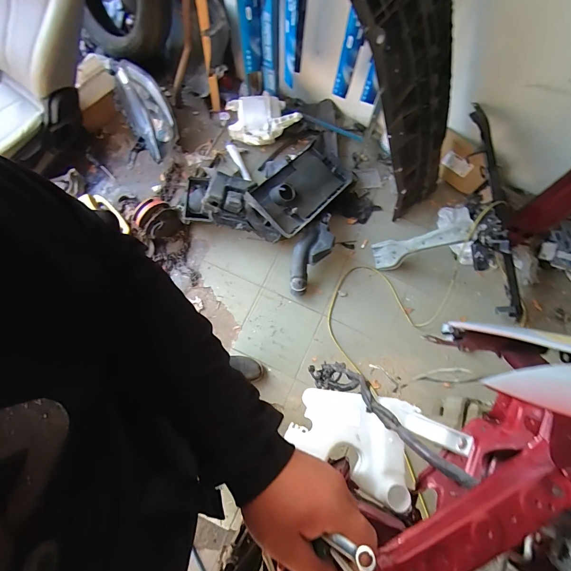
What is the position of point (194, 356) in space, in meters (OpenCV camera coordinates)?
(-0.090, 0.071, 0.319)

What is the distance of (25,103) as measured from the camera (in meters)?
1.378

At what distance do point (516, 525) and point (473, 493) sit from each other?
41 mm

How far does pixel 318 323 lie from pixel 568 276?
1193 millimetres

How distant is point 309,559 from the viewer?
28.9 cm

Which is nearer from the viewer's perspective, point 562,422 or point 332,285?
point 562,422

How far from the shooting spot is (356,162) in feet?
5.236

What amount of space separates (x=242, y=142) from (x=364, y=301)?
0.949 m

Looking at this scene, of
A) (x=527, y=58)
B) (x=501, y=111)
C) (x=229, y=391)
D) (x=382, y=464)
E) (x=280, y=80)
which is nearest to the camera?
(x=229, y=391)

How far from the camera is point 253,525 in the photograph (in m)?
0.297

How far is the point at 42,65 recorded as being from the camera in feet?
4.070

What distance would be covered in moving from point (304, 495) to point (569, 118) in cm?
173.6

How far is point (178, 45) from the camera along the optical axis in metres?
1.586

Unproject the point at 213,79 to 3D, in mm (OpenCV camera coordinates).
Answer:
(-308, -882, 1381)

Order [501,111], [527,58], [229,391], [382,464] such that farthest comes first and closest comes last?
1. [501,111]
2. [527,58]
3. [382,464]
4. [229,391]

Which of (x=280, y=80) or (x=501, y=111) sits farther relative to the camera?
(x=280, y=80)

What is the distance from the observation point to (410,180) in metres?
1.384

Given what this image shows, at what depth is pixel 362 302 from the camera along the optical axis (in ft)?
4.762

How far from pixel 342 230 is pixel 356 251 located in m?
0.115

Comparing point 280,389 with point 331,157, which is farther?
point 331,157

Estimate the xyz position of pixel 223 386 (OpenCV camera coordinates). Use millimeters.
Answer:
(-63, 103, 328)

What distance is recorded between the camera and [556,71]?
122.4 cm

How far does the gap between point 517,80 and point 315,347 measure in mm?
1345
